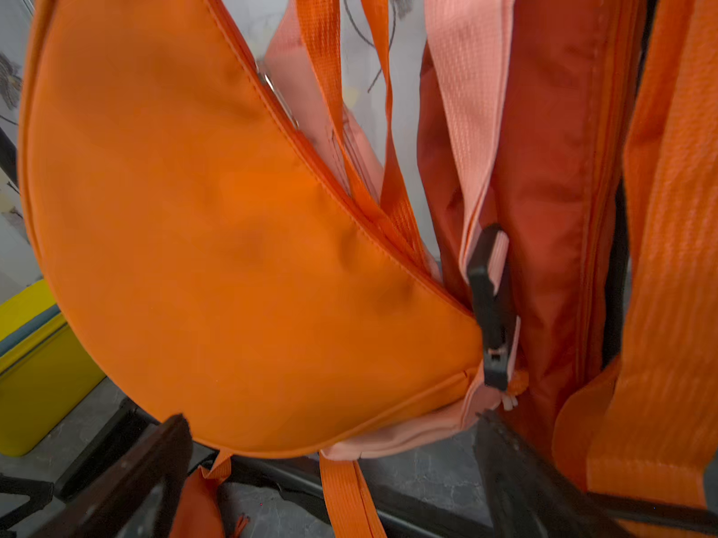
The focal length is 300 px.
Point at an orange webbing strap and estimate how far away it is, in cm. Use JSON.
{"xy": [354, 520], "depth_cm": 30.8}
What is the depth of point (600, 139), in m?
0.123
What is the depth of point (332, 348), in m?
0.174
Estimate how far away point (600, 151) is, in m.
0.125
